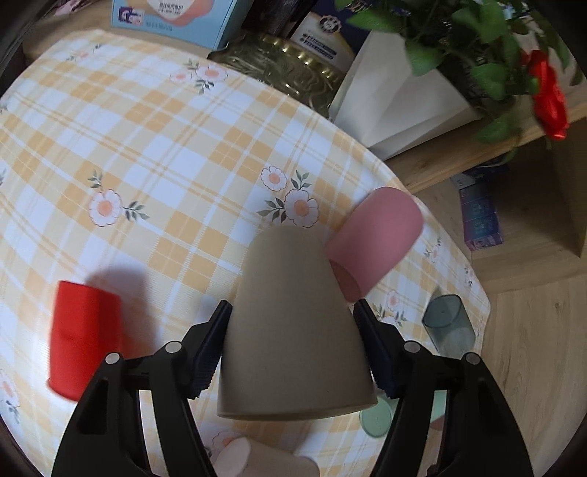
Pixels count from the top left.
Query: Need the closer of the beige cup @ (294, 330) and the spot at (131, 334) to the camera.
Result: Pretty sure it's the beige cup @ (294, 330).
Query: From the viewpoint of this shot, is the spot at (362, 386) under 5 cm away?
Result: No
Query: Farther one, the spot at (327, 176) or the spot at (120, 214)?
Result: The farther one is the spot at (327, 176).
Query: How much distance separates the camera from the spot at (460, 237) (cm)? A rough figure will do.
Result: That's 47 cm.
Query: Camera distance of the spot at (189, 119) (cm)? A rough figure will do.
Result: Its depth is about 18 cm.
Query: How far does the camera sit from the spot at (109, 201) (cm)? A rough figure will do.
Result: Maybe 13 cm.
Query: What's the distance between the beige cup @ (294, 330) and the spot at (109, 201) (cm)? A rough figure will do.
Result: Estimated: 17 cm.
